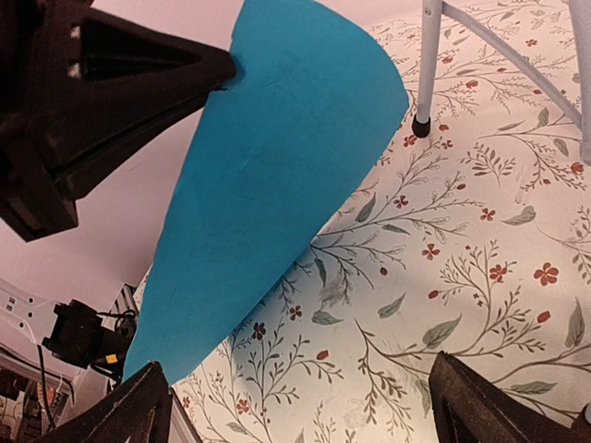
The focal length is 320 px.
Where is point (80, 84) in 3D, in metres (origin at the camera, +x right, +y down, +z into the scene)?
(-0.061, -0.038, 0.068)

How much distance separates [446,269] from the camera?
0.705 ft

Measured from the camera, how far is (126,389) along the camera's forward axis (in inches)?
2.83

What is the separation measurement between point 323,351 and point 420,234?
124mm

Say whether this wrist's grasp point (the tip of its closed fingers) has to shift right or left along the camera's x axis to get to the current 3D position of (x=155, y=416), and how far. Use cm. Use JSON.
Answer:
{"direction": "left", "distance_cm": 4.8}

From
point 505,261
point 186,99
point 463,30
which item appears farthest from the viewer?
point 463,30

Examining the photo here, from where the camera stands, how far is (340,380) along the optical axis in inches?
8.55

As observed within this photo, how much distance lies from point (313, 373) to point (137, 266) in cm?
52.3

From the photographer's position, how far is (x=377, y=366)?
8.11 inches

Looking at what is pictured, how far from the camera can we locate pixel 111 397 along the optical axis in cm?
6.7

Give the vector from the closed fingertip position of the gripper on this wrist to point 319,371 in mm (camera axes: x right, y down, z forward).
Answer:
(16, 70, 140)

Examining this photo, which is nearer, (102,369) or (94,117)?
(94,117)

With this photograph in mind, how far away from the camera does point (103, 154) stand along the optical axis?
0.297ft

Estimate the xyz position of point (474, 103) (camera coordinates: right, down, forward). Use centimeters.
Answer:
(18.6, -12.2, 27.9)

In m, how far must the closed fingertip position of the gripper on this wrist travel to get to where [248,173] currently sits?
0.087

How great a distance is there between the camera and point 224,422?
0.254 m

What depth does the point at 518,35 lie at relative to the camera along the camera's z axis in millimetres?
283

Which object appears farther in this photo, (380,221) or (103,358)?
(103,358)

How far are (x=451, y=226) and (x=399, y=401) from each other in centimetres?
13.8

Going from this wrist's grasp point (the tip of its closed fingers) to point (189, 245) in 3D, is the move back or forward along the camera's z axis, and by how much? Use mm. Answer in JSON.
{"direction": "forward", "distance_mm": 60}

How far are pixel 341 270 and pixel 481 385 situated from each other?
211 mm

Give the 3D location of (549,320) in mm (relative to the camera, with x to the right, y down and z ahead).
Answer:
(158, 63, 145)

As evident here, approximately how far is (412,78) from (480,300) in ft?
0.997

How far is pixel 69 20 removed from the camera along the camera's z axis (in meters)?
0.072

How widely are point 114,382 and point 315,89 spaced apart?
54.3cm

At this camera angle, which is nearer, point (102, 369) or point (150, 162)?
point (102, 369)

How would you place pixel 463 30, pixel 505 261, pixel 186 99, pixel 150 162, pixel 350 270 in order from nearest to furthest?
1. pixel 186 99
2. pixel 505 261
3. pixel 350 270
4. pixel 463 30
5. pixel 150 162
